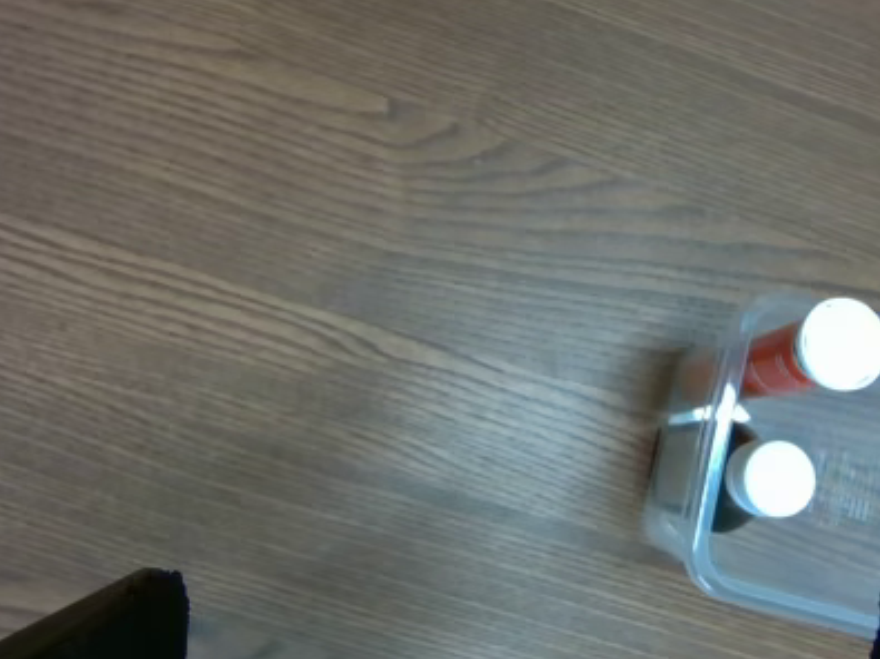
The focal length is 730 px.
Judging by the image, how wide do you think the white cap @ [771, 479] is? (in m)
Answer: Something like 0.034 meters.
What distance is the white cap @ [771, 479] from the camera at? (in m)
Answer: It's roughly 0.280 meters from the lens.
